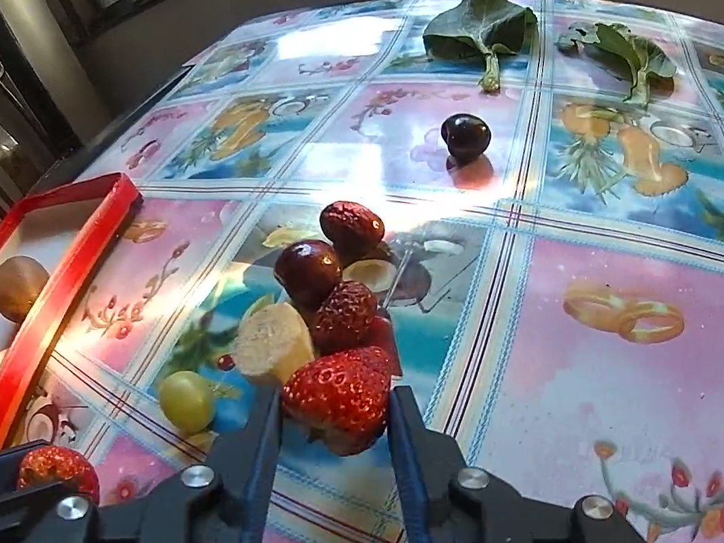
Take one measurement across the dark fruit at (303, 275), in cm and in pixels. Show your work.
Actual size ≈ 2.5 cm
Edge pixels: (288, 293), (329, 245)
Size in the image = √((329 - 288)² + (293 - 245)²) = 63 px
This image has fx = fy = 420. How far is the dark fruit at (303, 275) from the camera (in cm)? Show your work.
Distance from the camera = focal length · actual size / size in the image = 420 · 2.5 / 63 = 16.7 cm
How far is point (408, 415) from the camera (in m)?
0.103
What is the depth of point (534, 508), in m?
0.071
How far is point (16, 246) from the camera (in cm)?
33.1
